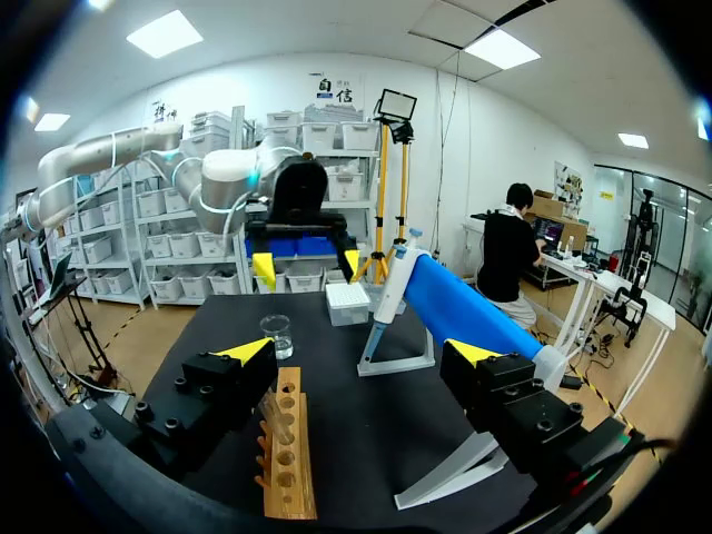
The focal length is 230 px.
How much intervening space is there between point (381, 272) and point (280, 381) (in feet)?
5.582

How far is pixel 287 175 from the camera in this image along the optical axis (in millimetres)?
261

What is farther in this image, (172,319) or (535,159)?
(535,159)

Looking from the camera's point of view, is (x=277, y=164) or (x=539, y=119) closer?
(x=277, y=164)

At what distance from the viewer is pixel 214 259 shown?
1758 mm

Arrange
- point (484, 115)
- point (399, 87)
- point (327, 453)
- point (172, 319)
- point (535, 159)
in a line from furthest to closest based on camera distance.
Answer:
point (535, 159)
point (484, 115)
point (399, 87)
point (172, 319)
point (327, 453)

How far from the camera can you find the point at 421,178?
2.408m

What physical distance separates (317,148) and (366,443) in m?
1.861

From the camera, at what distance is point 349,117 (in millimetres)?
2051

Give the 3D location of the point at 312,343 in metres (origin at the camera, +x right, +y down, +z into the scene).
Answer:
(-0.116, 0.200, 0.530)

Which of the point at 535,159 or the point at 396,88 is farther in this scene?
the point at 535,159

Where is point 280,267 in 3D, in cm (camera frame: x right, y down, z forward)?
(-77.1, 7.6, 218.5)

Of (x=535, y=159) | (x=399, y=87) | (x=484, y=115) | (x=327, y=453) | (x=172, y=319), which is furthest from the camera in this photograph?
(x=535, y=159)

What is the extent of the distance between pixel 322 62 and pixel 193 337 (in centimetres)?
263.3

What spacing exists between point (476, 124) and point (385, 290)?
9.793 ft

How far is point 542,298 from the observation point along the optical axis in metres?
2.197

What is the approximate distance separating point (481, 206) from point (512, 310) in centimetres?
171.5

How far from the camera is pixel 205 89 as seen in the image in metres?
1.617

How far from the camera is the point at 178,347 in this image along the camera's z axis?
0.434m

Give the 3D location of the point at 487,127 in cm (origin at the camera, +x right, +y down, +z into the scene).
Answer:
(163.7, -170.1, 234.3)

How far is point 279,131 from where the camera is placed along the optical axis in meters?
1.622

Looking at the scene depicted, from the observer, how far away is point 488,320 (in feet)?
0.562

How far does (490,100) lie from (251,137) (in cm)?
293.3
